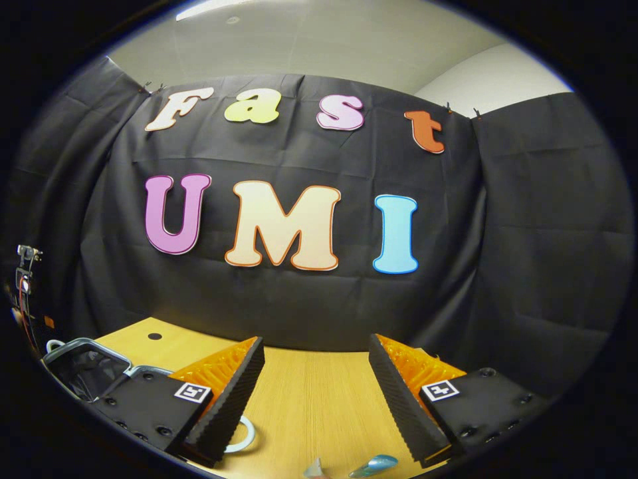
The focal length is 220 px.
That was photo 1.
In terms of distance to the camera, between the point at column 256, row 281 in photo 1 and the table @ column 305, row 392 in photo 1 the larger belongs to the point at column 256, row 281 in photo 1.
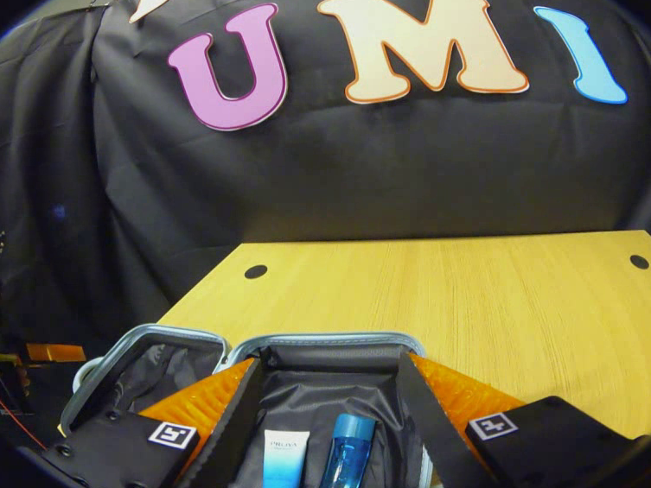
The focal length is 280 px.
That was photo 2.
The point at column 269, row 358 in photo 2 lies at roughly 34cm from the camera.
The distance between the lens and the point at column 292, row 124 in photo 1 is 74cm.
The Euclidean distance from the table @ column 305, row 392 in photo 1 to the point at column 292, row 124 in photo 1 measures 105cm.
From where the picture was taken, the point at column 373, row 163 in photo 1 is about 76cm away.
